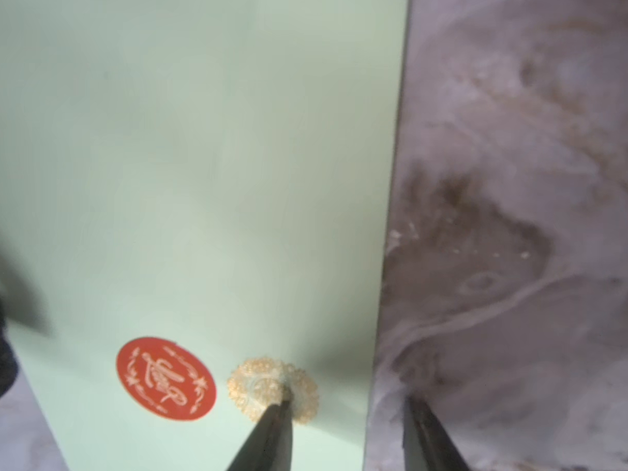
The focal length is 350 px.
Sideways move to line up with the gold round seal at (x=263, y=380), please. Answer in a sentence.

The off-center distance of the gold round seal at (x=263, y=380) from the gripper centerline is 2.4cm to the left.

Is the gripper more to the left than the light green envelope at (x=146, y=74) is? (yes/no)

no

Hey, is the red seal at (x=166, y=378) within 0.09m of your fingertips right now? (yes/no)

yes

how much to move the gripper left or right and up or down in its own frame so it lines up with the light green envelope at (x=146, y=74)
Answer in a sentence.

To line the gripper up with the light green envelope at (x=146, y=74) in its own frame, it should move 3.9cm to the left and 8.2cm up.

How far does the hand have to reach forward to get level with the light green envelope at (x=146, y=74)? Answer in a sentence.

Depth-wise, along the approach, the light green envelope at (x=146, y=74) lies in front of the fingers by 0.9cm.

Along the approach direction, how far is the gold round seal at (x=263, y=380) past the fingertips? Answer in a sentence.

Projected onto the approach axis, the distance from the fingertips to the gold round seal at (x=263, y=380) comes to 0.5cm.

